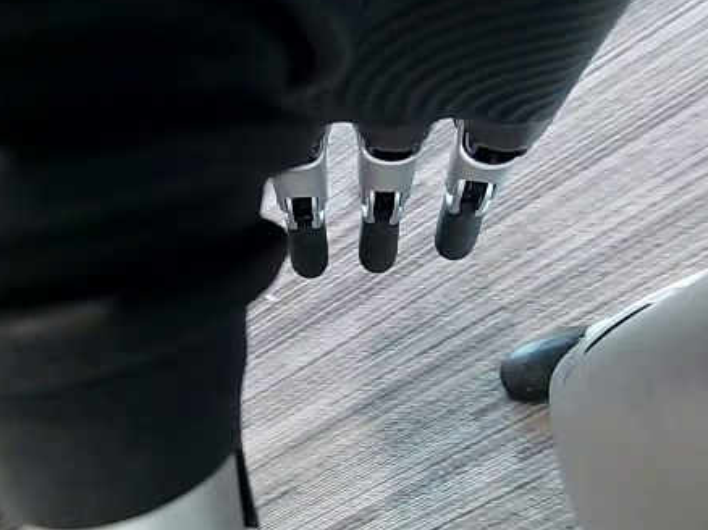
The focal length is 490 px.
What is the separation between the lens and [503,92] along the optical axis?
0.08 meters

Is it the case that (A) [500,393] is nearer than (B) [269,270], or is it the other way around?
(B) [269,270]

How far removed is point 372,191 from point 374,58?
0.09 meters

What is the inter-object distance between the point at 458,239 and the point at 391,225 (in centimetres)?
2.5

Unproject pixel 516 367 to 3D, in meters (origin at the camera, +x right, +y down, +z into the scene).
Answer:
(0.171, 0.109, 0.515)

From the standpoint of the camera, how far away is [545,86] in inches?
3.26

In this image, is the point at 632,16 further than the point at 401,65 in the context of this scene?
Yes

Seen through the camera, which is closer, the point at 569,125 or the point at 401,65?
the point at 401,65

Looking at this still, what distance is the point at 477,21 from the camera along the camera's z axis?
0.06 metres

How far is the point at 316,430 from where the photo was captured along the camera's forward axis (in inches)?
23.11

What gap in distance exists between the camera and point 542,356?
1.659ft

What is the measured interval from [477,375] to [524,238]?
0.16m

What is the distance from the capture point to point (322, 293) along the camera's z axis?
2.019 feet

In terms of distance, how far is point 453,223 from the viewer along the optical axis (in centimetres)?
17.0

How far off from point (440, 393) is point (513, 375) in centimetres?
8.3

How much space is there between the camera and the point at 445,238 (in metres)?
0.18

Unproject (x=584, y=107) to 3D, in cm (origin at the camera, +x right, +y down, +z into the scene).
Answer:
(25.5, -17.4, 56.0)

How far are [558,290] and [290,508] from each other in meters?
0.41

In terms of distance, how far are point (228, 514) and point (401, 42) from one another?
68 mm

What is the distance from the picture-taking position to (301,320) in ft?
2.03

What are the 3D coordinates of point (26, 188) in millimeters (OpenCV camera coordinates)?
(-27, -6, 40)
